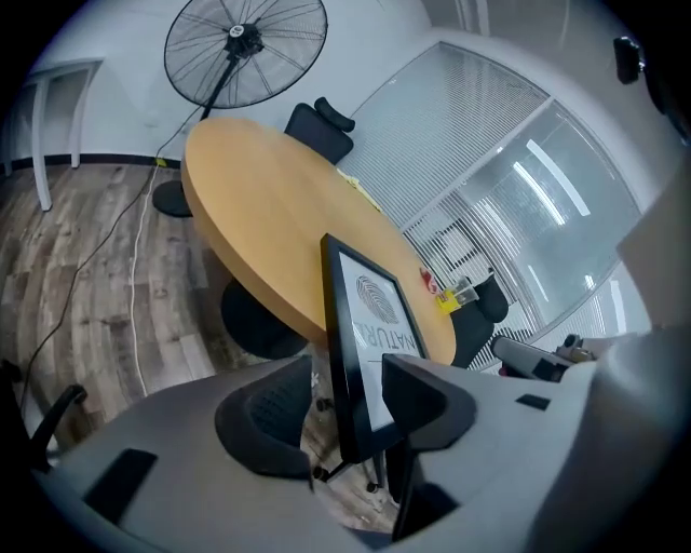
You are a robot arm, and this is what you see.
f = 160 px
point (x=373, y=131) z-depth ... 1019 millimeters
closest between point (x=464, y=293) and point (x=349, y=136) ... point (x=464, y=293)
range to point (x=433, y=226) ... 935 millimeters
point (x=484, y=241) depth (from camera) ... 789 millimeters
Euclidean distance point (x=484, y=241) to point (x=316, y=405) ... 1312 millimeters
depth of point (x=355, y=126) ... 1087 millimeters
